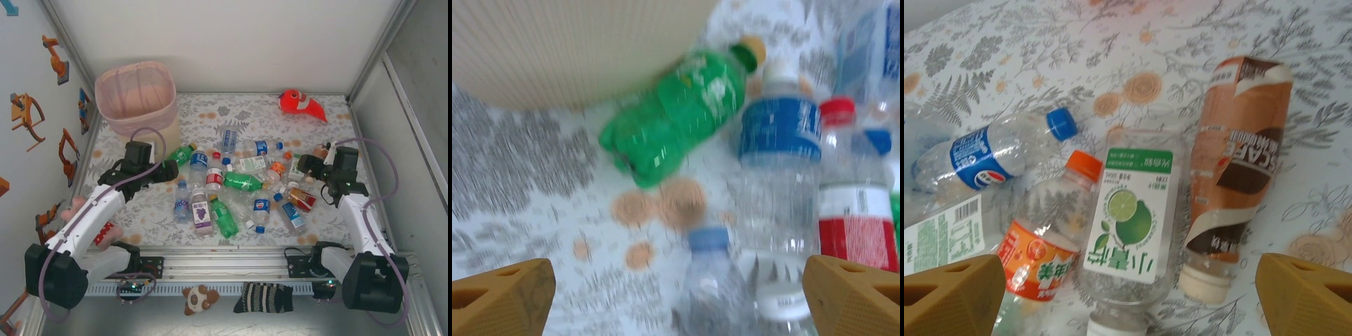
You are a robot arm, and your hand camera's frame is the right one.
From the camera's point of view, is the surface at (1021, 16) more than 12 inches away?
Yes
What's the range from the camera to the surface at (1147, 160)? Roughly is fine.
Roughly 8 inches
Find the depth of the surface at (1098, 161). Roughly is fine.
Roughly 9 inches
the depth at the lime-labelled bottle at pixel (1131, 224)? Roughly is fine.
Roughly 8 inches
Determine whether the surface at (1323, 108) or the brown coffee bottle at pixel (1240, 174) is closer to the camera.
The brown coffee bottle at pixel (1240, 174)
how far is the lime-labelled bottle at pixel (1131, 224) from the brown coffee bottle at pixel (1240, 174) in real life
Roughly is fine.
Roughly 3 inches
